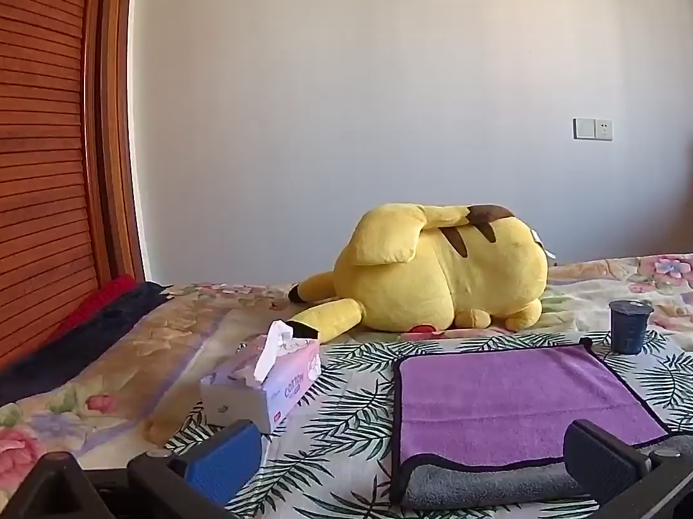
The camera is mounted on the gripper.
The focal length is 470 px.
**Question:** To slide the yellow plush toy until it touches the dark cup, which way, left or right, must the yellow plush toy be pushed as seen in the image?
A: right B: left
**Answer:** A

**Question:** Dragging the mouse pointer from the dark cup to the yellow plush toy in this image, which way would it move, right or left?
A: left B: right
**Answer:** A

